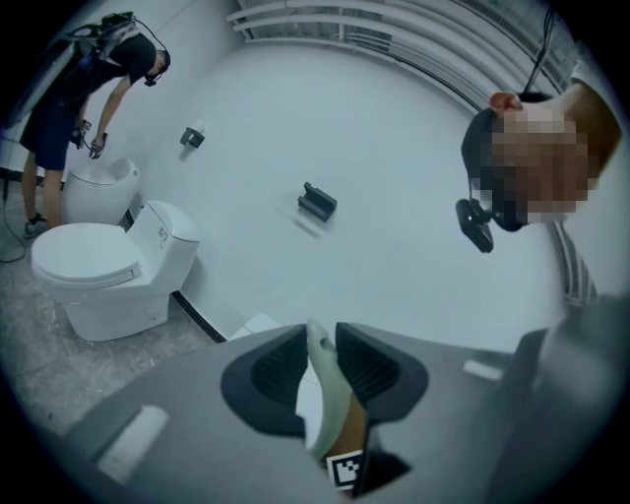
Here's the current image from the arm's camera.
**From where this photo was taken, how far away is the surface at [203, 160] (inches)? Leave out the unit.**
31.8

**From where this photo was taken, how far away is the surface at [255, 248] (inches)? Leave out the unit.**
30.2

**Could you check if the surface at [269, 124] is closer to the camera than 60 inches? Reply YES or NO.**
YES

